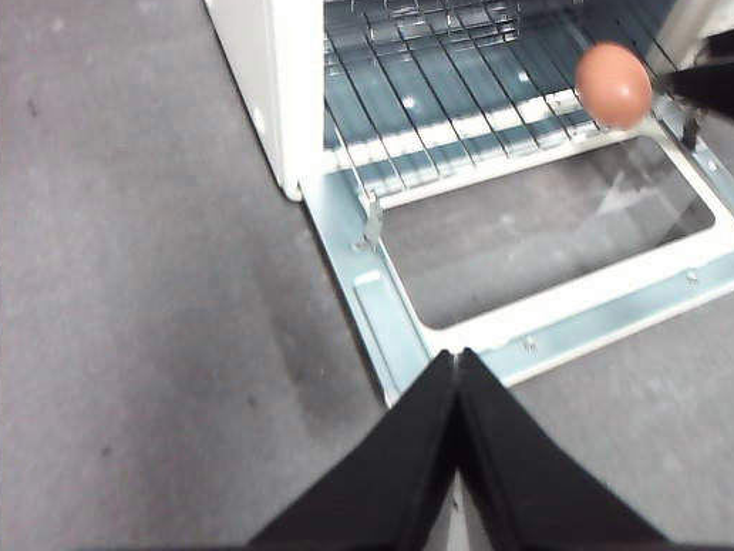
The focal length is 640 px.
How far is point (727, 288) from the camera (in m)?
0.412
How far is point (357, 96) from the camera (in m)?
0.480
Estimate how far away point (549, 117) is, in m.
0.470
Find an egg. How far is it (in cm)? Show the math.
Location: (612, 80)
Edge pixels: (613, 43), (613, 126)
Size in pixels = 126 - 43 = 83 px
Actual size ≈ 5.0 cm
Depth = focal length × actual size / size in pixels = 640 × 5.0 / 83 = 38.6 cm
